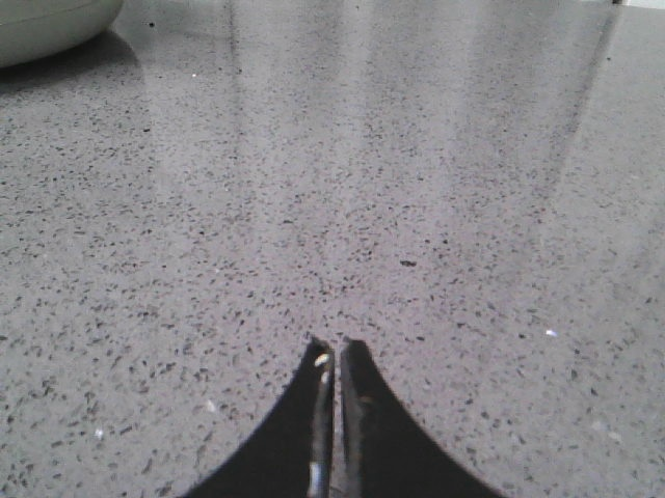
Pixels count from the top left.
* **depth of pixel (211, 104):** 307 mm
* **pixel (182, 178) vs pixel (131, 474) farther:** Pixel (182, 178)
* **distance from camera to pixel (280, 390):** 154 mm
